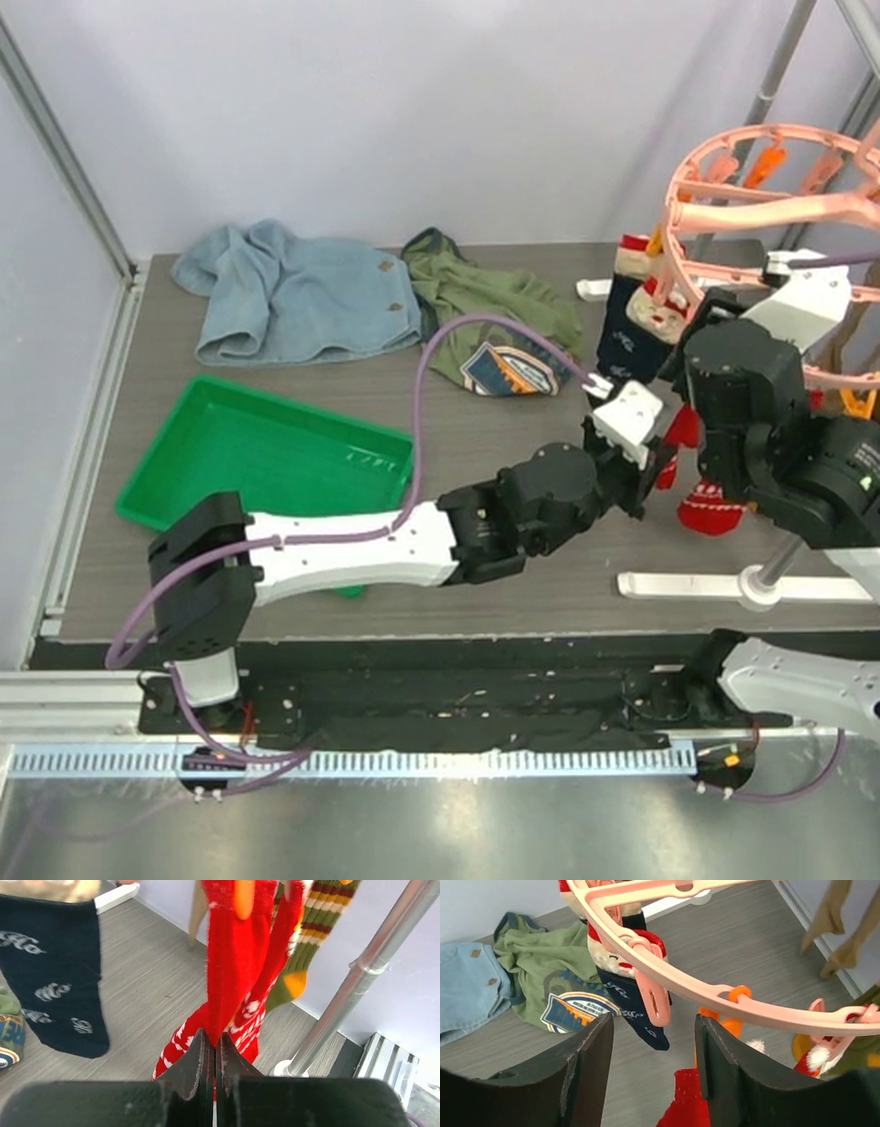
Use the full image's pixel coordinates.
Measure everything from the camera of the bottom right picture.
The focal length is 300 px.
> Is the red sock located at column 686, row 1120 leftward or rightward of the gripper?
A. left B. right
B
